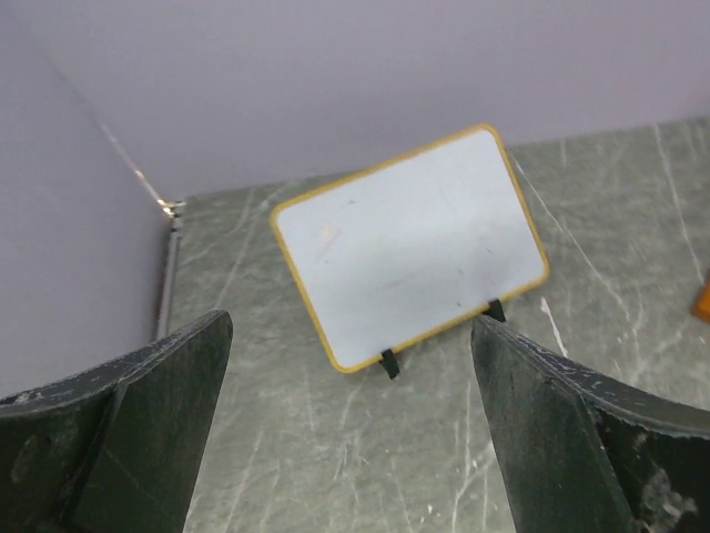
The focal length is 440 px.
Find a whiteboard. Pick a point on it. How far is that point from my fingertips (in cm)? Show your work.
Where the fingertips would meet: at (357, 324), depth ~ 14.9 cm
Whiteboard: at (401, 250), depth ~ 51.7 cm
Forward = object depth - fingertip depth = 51.7 - 14.9 = 36.8 cm
Right of the fingertips ~ 5.5 cm
Down from the fingertips ~ -4.1 cm
Straight-line distance = sqrt(forward**2 + right**2 + down**2) = sqrt(36.8**2 + 5.5**2 + (-4.1)**2) = 37.4 cm
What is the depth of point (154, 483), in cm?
9.5
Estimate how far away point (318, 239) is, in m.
0.502
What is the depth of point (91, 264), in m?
0.512
